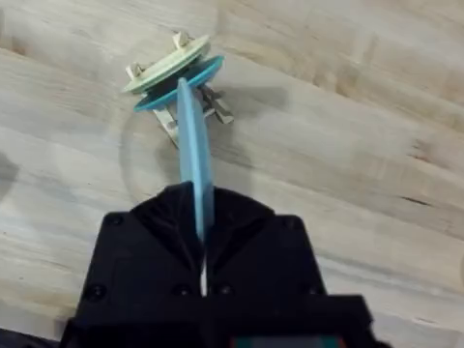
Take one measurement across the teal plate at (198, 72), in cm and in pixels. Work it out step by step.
True span ≈ 10.9 cm
Edge pixels: (134, 110), (224, 58)
Apparent span = √((224 - 134)² + (110 - 58)²) = 104 px
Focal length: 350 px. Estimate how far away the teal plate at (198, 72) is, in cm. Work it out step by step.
Depth = focal length × true span / apparent span = 350 × 10.9 / 104 = 36.7 cm
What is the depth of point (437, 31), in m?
0.483
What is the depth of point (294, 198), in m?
0.498
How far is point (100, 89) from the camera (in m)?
0.447
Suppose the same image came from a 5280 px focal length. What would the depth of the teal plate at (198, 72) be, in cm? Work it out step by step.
Depth = focal length × true span / apparent span = 5280 × 10.9 / 104 = 553.4 cm
